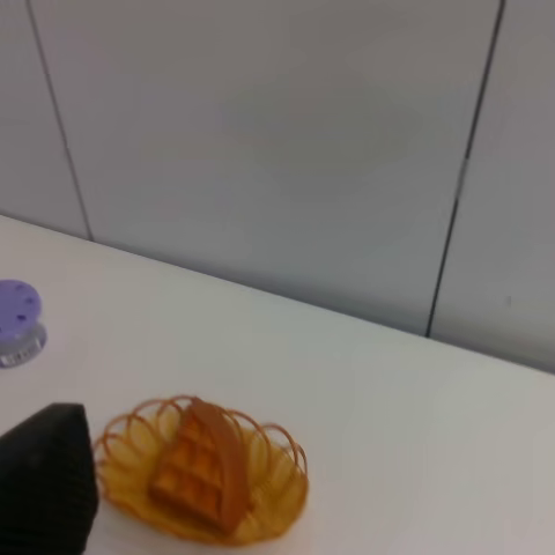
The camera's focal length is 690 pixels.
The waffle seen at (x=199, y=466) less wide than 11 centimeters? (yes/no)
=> Yes
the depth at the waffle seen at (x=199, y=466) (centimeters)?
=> 55.1 centimeters
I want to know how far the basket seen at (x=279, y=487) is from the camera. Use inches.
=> 23.0 inches
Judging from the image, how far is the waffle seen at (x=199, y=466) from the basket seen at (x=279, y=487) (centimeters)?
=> 7.2 centimeters
